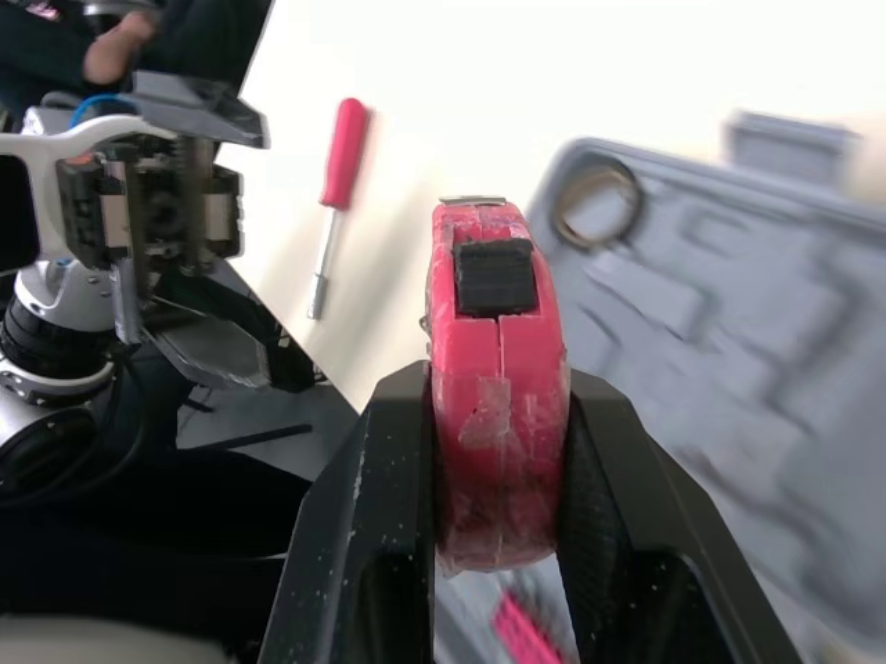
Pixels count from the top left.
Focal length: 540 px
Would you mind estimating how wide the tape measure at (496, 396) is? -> To fit around the tape measure at (496, 396), the fingers should spread 1.9 cm.
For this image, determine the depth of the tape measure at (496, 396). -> The tape measure at (496, 396) is at a depth of 7.0 cm.
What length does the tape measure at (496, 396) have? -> The maximum extent of the tape measure at (496, 396) is roughly 6.5 cm.
